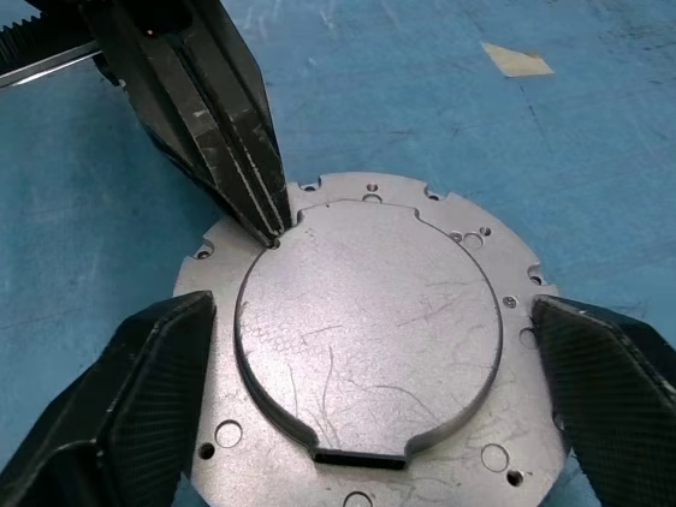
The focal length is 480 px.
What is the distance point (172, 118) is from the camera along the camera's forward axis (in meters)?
0.10

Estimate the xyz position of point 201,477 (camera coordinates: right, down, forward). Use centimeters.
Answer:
(-2.4, 3.9, 8.1)

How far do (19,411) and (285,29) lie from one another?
0.19 meters

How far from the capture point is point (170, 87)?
105 mm

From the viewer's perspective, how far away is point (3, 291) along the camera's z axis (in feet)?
0.47

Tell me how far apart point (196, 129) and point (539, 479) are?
0.10 metres

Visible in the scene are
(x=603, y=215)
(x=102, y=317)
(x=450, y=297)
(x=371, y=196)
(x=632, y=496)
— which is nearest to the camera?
(x=632, y=496)

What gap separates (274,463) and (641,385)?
5.9 cm

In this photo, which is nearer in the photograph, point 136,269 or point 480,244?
point 480,244

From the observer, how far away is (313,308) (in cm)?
9.5

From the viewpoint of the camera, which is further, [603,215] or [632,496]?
[603,215]

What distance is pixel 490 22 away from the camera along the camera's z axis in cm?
23.9

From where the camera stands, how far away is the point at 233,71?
0.11 metres

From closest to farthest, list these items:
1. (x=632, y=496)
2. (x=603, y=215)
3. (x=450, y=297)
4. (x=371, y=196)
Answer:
(x=632, y=496) → (x=450, y=297) → (x=371, y=196) → (x=603, y=215)

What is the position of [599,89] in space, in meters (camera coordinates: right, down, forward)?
(0.116, -0.073, 0.215)

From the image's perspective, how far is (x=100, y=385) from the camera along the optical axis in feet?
0.20

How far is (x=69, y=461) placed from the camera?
0.05m

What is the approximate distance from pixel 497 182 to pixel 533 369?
3.97 inches

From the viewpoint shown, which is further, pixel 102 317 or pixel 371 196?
pixel 102 317

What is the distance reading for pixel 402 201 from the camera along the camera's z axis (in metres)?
0.12

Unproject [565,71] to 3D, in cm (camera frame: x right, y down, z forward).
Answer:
(10.4, -8.3, 22.1)

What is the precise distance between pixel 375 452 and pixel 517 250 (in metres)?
0.06

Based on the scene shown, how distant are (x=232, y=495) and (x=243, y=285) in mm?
39
